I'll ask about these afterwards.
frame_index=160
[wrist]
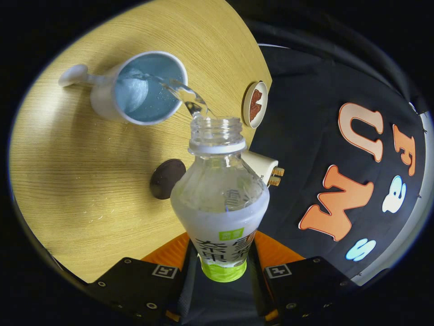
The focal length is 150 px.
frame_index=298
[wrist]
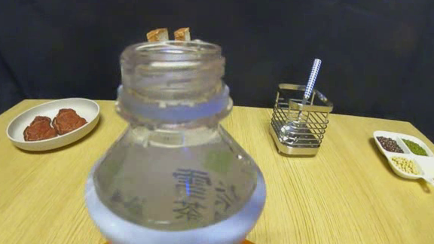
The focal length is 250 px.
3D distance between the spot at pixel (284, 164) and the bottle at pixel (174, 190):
34 cm
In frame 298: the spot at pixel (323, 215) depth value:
27 cm
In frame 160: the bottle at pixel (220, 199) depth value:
8 cm
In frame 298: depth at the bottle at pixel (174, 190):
7 cm
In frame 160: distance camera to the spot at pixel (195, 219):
8 cm
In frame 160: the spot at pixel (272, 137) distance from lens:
67 cm
